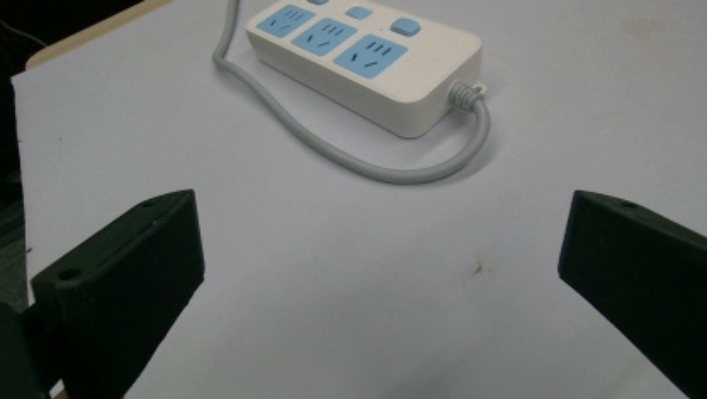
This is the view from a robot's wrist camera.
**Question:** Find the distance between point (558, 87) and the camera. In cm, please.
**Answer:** Roughly 21.8cm.

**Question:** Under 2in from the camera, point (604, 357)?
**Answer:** No.

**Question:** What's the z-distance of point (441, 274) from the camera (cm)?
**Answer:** Roughly 16.7cm.

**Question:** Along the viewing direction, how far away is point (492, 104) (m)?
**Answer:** Roughly 0.220m.

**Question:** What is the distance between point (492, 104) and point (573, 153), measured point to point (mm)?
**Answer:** Roughly 55mm.

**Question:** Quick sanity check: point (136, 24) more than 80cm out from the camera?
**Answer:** No.

